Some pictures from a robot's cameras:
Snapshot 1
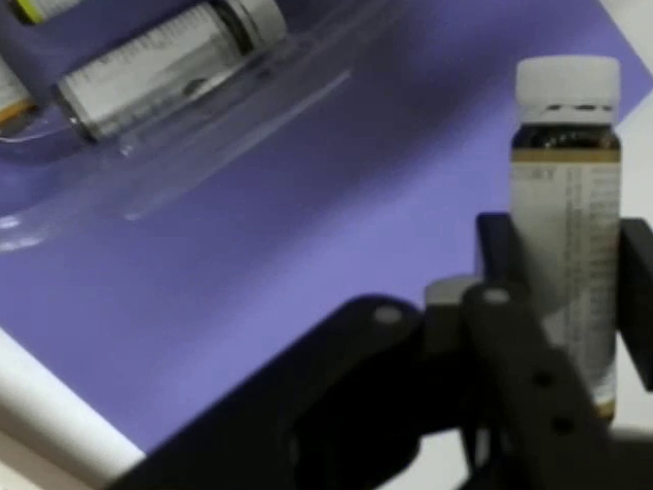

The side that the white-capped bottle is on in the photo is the left.
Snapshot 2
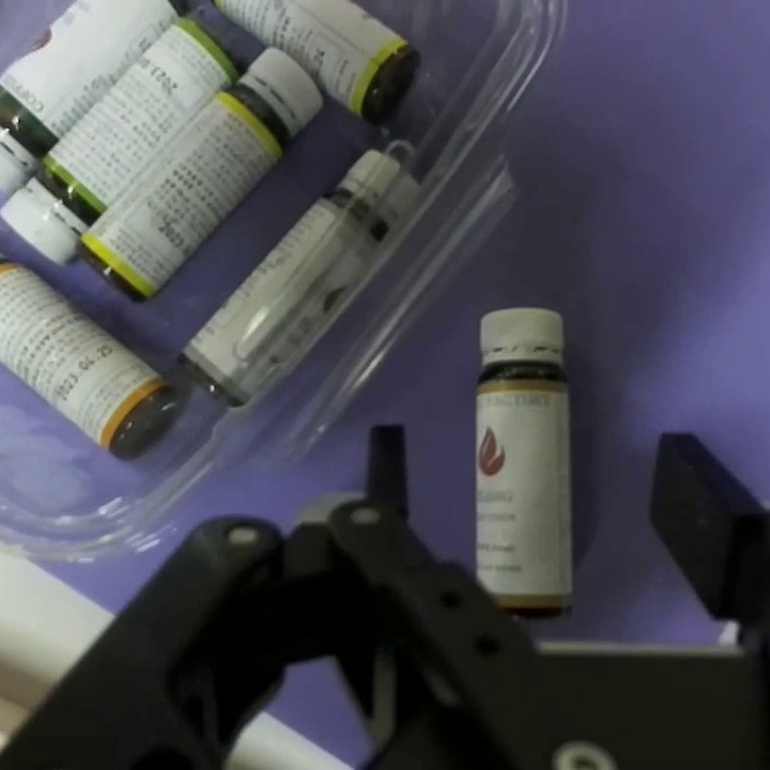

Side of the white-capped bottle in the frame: right.
